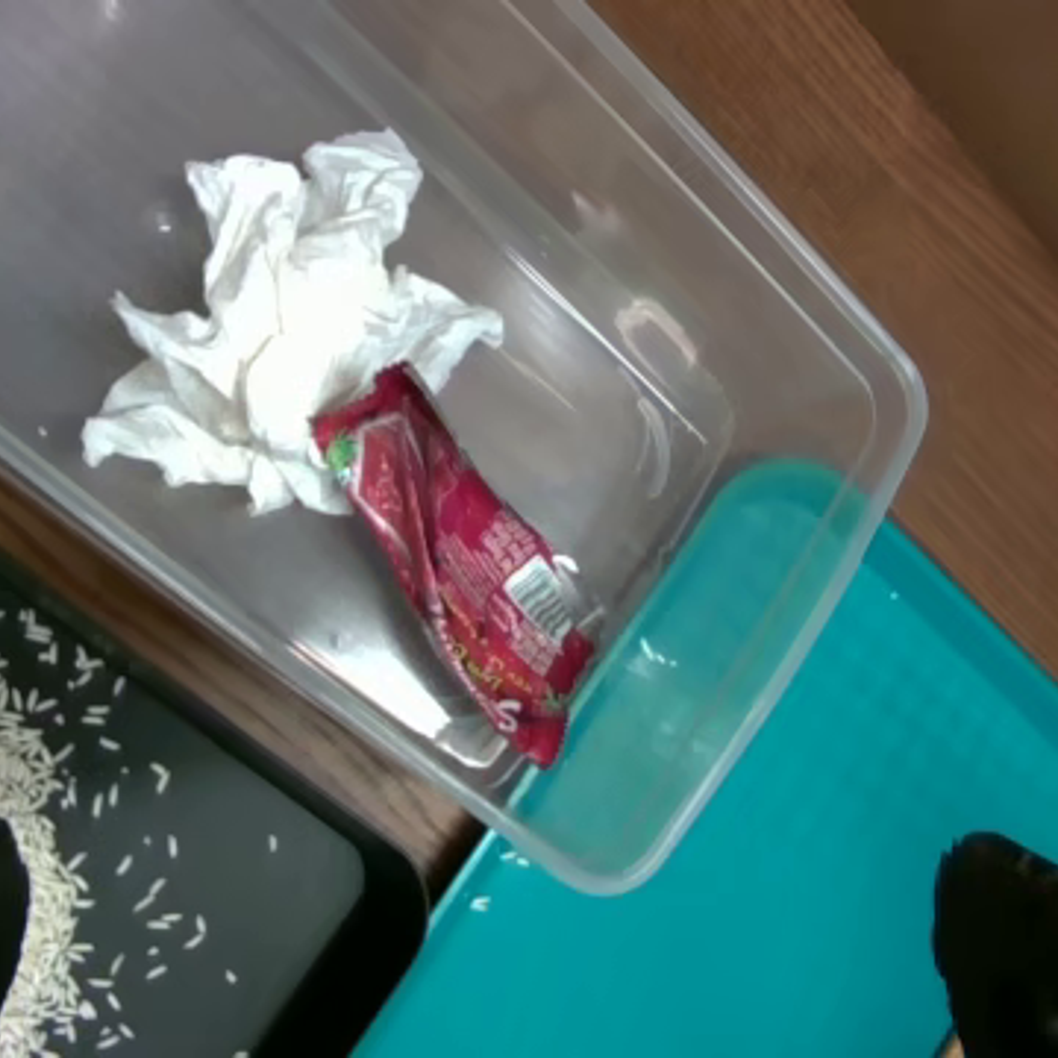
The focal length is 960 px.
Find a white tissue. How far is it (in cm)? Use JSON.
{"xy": [315, 318], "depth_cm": 27.5}
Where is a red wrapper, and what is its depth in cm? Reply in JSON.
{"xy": [471, 559], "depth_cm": 31.0}
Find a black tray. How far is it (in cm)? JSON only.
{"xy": [310, 906], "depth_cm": 31.6}
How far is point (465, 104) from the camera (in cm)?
33.3
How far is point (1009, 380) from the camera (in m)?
0.449
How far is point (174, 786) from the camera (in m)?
0.303
